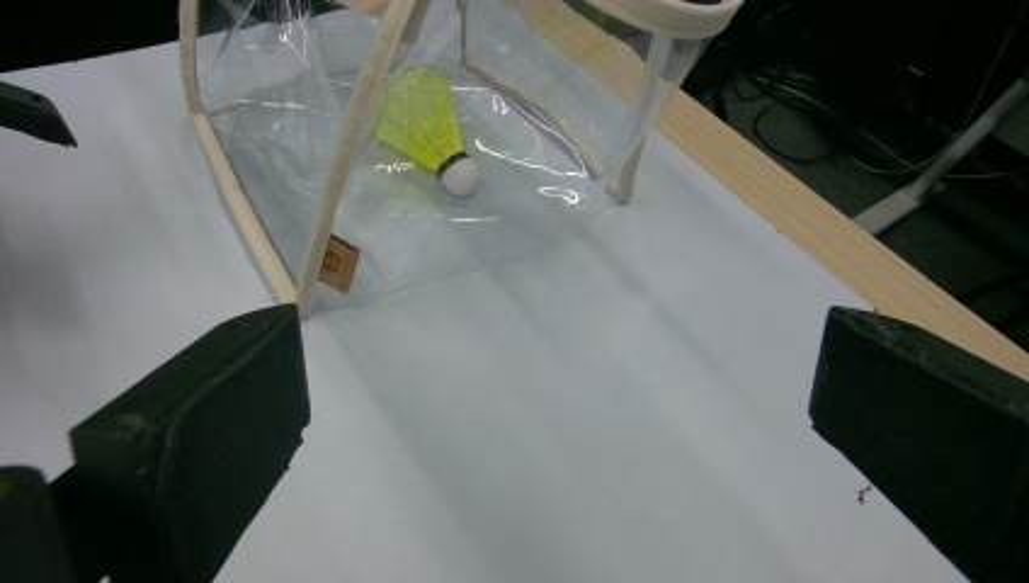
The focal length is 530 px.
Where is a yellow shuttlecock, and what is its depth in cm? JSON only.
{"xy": [416, 127], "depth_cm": 36.7}
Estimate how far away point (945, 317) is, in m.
0.391
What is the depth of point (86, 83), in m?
0.385
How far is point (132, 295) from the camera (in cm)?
29.3
